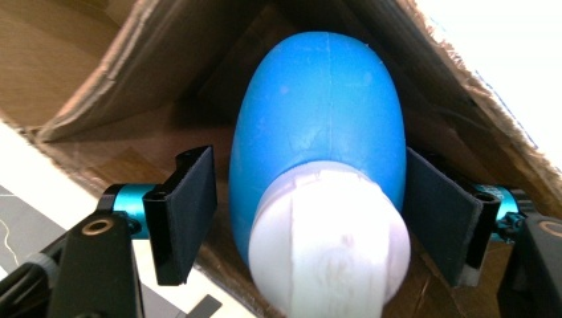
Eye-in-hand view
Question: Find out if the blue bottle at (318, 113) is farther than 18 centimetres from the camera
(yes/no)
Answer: No

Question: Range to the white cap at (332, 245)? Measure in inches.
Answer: Approximately 2.2 inches

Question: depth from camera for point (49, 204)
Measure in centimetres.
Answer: Approximately 28.9 centimetres

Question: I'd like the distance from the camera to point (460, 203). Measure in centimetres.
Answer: Approximately 7.2 centimetres

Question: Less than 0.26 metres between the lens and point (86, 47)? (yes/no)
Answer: Yes

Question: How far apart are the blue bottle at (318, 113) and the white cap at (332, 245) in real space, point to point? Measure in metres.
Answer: Approximately 0.037 metres

